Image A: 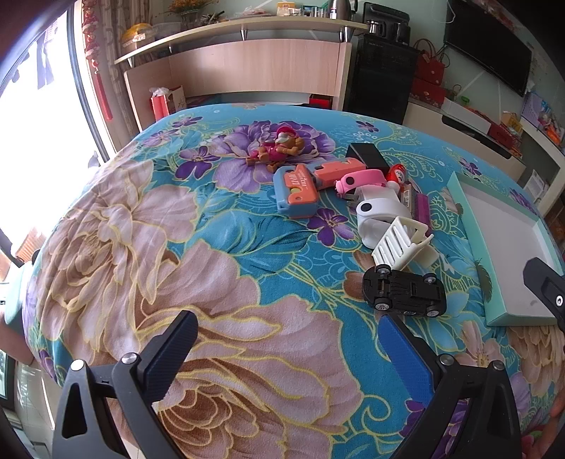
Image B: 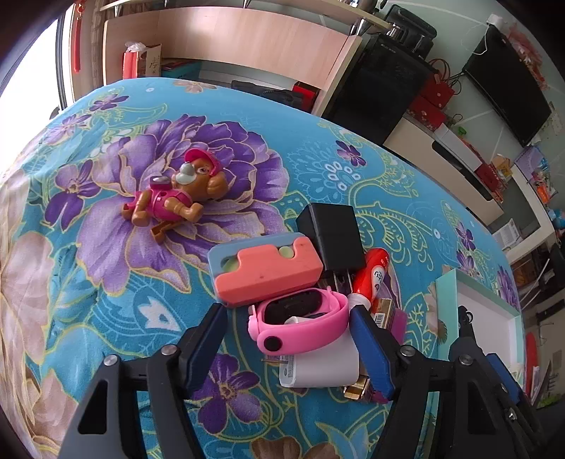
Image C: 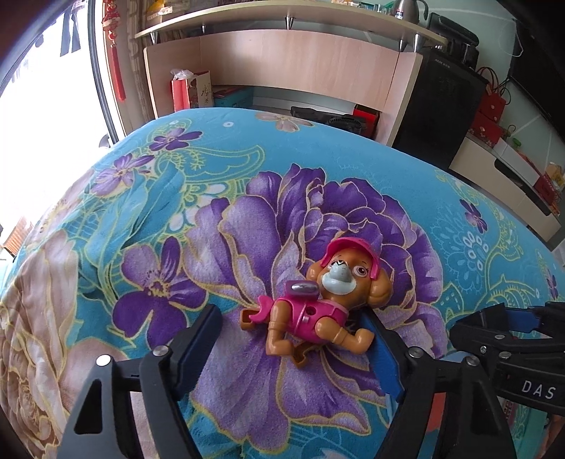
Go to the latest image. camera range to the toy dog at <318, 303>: 4.0 inches.
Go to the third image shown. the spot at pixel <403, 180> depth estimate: 7.7 inches.
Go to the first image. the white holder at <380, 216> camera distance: 6.4 inches.
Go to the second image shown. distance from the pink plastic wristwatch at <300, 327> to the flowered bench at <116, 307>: 4.4 inches.
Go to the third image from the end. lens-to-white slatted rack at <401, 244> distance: 5.7 inches.
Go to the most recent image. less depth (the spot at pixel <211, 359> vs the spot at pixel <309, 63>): The spot at pixel <211, 359>.
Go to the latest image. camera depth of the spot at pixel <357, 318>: 4.4 inches.
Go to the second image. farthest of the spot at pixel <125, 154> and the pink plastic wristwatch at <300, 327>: The spot at pixel <125, 154>.
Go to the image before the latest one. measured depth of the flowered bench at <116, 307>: 3.9 inches.
